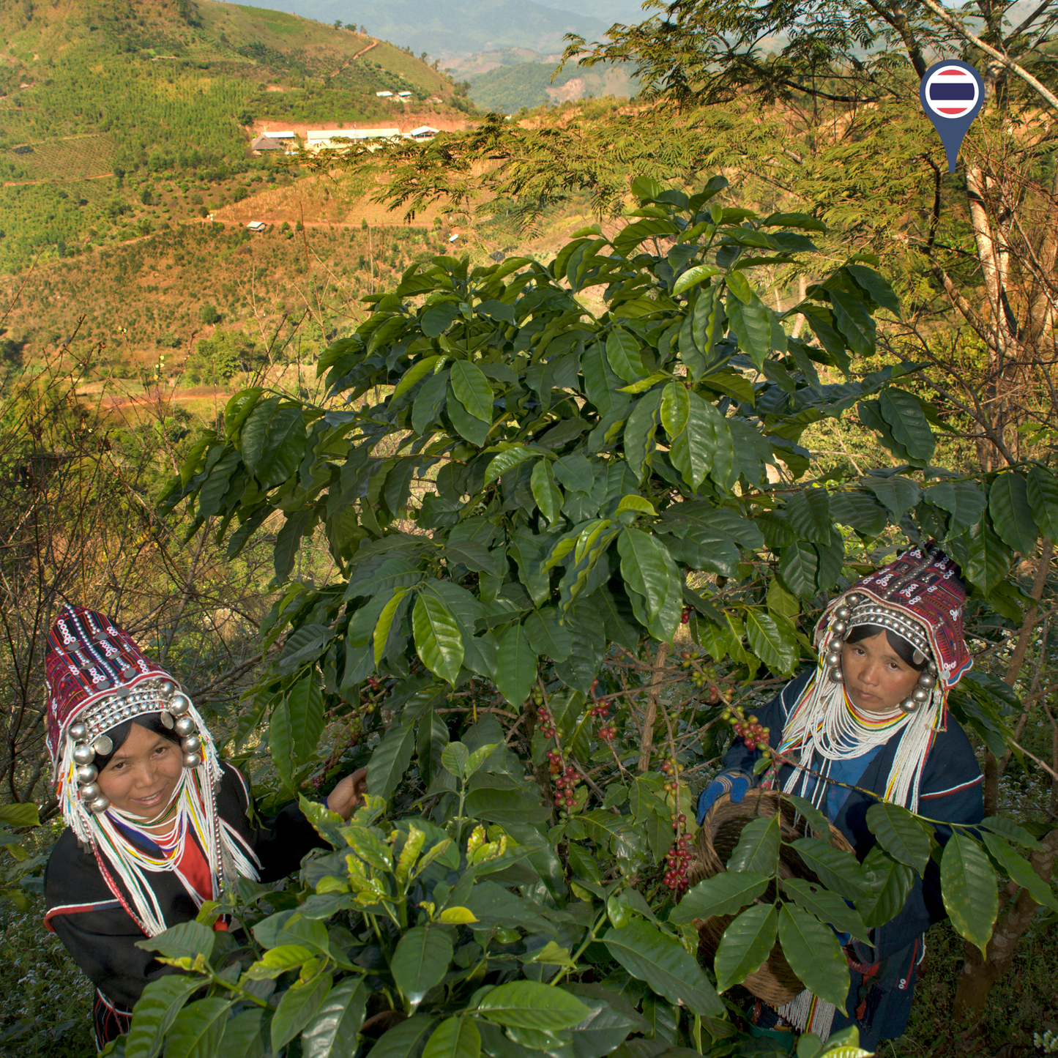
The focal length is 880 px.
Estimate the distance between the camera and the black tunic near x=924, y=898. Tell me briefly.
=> Maybe 5.0 ft.
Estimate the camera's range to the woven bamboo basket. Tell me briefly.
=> Around 5.3 ft.
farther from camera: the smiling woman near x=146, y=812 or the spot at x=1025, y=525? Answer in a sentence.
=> The smiling woman near x=146, y=812 is more distant.
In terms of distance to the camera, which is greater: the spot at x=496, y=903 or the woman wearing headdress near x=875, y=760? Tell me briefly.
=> The woman wearing headdress near x=875, y=760.
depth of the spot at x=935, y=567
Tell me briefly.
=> Somewhere near 5.0 ft.
